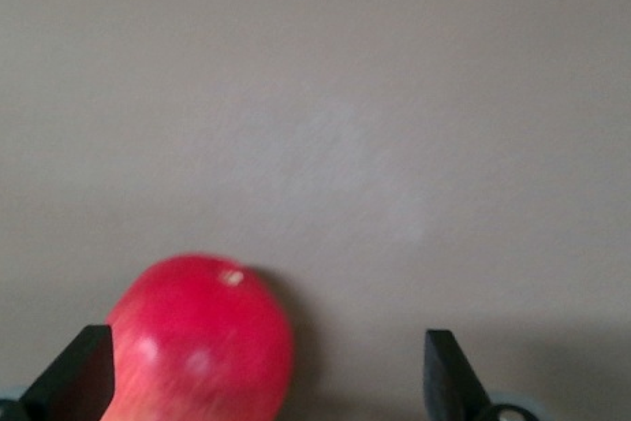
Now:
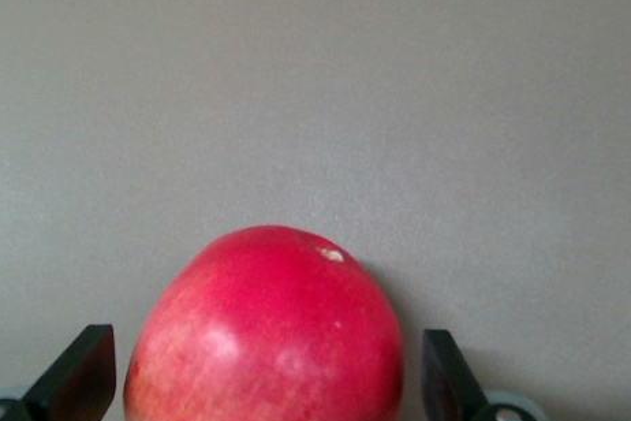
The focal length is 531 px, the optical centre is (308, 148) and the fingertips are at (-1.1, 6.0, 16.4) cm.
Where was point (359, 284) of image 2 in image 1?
[253, 298]
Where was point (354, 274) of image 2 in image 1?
[249, 290]
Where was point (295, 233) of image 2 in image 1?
[205, 261]
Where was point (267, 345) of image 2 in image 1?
[180, 352]
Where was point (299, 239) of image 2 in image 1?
[207, 268]
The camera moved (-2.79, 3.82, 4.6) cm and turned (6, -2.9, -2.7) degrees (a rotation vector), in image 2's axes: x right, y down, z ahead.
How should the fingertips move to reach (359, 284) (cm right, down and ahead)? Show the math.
Same point in image 1: (253, 298)
Lens distortion: small
Corrected for the turn = (253, 298) rotated by (-6, 2.9, 2.7) degrees = (270, 357)
Shift in x = 270 - 359 = -89 px
Pixels from centre = 270 - 308 = -38 px
Depth = (focal length * move right - pixels from centre * move ahead) / shift = (531 * (-2.79) - (-38) * 4.6) / (-89) = (-1481.49 - (-174.8)) / (-89) = -1306.69 / (-89) = 14.7 cm
Right of the camera = (x - centre x) * depth / focal length = (359 - 308) * 14.7 / 531 = 1.4 cm
Down from the camera = (y - centre y) * depth / focal length = (284 - 148) * 14.7 / 531 = 3.8 cm
Offset = (right, down, depth) - fingertips = (1.4, 3.8, 14.7) - (-1.1, 6.0, 16.4) = (2.5, -2.2, -1.7) cm
Would the fingertips close on that exact spot? no
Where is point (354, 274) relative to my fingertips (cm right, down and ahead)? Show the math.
Same point in image 1: (249, 290)
Lens distortion: small
Corrected for the turn = (249, 290) rotated by (-6, 2.9, 2.7) degrees = (266, 348)
Shift in x = 266 - 354 = -88 px
Pixels from centre = 266 - 308 = -42 px
Depth = (focal length * move right - pixels from centre * move ahead) / shift = (531 * (-2.79) - (-42) * 4.6) / (-88) = (-1481.49 - (-193.2)) / (-88) = -1288.29 / (-88) = 14.6 cm
Right of the camera = (x - centre x) * depth / focal length = (354 - 308) * 14.6 / 531 = 1.3 cm
Down from the camera = (y - centre y) * depth / focal length = (274 - 148) * 14.6 / 531 = 3.5 cm
Offset = (right, down, depth) - fingertips = (1.3, 3.5, 14.6) - (-1.1, 6.0, 16.4) = (2.4, -2.5, -1.8) cm
Would the fingertips close on that exact spot? no
